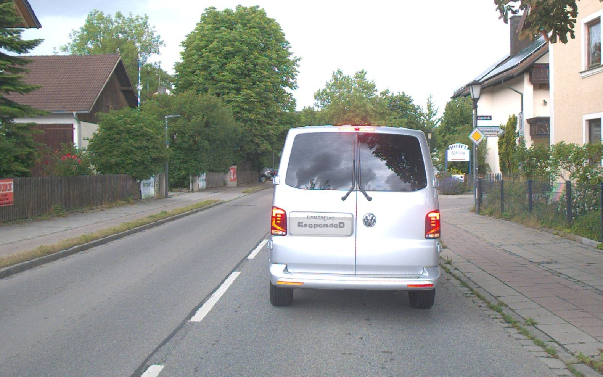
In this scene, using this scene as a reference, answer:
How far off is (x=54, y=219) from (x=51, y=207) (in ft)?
1.65

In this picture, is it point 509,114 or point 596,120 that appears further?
point 509,114

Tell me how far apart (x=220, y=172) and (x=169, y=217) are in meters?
26.5

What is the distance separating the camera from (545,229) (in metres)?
14.1

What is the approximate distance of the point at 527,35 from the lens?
6.36 metres

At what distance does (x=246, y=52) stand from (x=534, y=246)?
134 feet

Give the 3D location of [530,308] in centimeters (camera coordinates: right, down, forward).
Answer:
(258, 129, 686)

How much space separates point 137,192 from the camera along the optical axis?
25418 mm

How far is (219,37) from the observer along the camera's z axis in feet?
162

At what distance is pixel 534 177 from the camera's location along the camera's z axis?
671 inches

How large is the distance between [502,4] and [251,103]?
4300 centimetres

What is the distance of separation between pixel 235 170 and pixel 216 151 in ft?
21.8

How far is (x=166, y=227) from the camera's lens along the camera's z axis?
16.0 metres

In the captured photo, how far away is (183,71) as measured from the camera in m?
49.8

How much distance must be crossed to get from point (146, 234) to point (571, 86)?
45.2 feet

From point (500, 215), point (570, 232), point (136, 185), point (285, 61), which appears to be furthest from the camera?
point (285, 61)

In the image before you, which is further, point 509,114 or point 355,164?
point 509,114

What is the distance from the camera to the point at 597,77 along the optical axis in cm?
1767

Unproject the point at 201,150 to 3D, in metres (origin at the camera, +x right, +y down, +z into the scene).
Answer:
(-6.08, -2.17, 37.65)

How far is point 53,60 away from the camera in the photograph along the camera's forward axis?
4424 cm

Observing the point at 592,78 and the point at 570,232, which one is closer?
the point at 570,232

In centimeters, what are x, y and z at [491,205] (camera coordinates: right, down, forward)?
(596, 51, 1913)

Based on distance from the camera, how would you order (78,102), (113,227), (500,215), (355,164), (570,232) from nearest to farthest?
(355,164)
(570,232)
(113,227)
(500,215)
(78,102)
